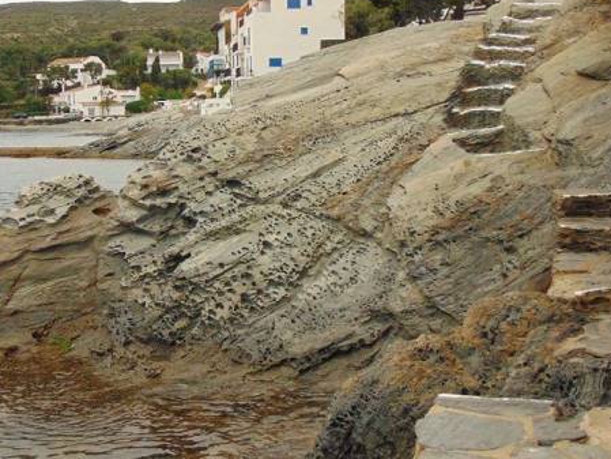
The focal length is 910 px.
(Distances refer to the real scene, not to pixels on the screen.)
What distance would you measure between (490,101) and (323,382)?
446 cm

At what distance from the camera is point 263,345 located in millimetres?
11805

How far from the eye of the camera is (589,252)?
812 cm

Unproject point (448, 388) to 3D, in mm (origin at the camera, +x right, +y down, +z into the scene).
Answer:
(1023, 1139, 6630)

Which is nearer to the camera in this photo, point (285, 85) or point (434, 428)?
point (434, 428)

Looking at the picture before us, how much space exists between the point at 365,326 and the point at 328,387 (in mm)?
888

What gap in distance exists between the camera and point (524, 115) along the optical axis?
1163cm

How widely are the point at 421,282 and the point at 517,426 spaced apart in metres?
5.67

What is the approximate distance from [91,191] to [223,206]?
9.60 feet

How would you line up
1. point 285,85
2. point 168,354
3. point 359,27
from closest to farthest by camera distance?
point 168,354
point 285,85
point 359,27

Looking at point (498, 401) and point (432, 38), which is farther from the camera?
point (432, 38)

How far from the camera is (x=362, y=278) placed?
11.7 meters

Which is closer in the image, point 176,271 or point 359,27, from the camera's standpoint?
point 176,271

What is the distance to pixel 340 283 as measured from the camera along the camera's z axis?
38.6 feet

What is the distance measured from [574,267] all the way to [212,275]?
5.87 meters

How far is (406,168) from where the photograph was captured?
12179 millimetres

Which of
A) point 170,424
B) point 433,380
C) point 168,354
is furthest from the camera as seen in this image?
point 168,354

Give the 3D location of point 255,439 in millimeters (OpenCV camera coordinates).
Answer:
(-541, 2239, 9863)

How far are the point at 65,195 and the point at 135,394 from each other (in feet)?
14.4

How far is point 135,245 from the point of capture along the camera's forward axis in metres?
13.7

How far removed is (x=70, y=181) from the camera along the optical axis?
14.8m

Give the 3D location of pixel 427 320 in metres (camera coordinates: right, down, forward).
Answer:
(1.46, 1.08, 10.97)

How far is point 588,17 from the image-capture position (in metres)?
13.0
